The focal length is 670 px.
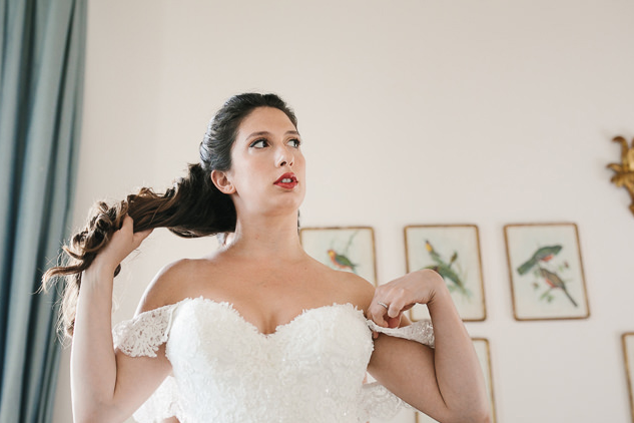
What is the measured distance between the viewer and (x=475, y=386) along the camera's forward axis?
62.2 inches

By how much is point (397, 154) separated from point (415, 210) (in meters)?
0.31

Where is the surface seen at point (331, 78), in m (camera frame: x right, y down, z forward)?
(0.07, -0.70, 3.52)

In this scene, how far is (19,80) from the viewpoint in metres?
3.14

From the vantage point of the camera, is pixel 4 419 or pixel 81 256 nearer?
pixel 81 256

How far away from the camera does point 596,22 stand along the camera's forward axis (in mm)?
3697

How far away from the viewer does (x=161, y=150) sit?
11.0ft

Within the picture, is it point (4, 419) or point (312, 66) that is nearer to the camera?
point (4, 419)

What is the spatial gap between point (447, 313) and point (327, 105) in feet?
6.77

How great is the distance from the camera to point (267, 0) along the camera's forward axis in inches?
142

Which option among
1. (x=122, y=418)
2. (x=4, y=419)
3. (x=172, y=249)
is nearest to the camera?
(x=122, y=418)

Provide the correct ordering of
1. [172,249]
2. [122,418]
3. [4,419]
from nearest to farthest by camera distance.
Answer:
[122,418]
[4,419]
[172,249]

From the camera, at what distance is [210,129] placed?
1.83 m

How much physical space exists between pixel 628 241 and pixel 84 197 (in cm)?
272

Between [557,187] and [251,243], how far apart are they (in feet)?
7.23

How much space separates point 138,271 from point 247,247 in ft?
5.40

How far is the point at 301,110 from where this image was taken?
3471mm

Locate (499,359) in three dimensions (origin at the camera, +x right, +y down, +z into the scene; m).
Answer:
(0.86, 0.70, 3.23)

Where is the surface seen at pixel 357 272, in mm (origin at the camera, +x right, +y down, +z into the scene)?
(189, 290, 3219)

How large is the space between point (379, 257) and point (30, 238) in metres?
1.64

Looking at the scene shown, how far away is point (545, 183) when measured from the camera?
3457mm

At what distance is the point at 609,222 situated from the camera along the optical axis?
3.43 metres

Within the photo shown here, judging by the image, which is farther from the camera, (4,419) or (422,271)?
(4,419)
